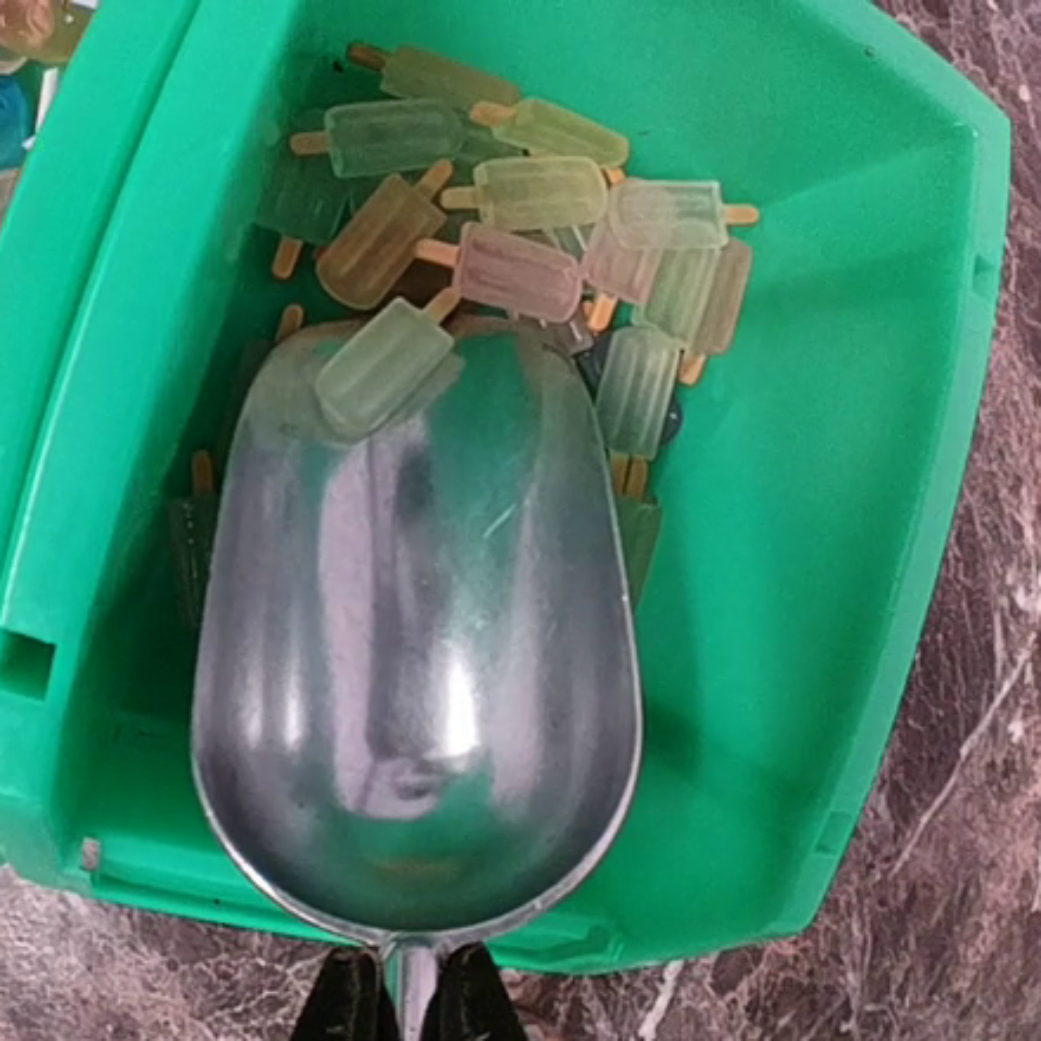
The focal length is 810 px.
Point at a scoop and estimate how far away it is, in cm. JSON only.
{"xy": [415, 703], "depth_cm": 10.0}
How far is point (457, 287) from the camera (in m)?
0.146
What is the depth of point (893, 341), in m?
0.115
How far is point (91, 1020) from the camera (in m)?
0.173
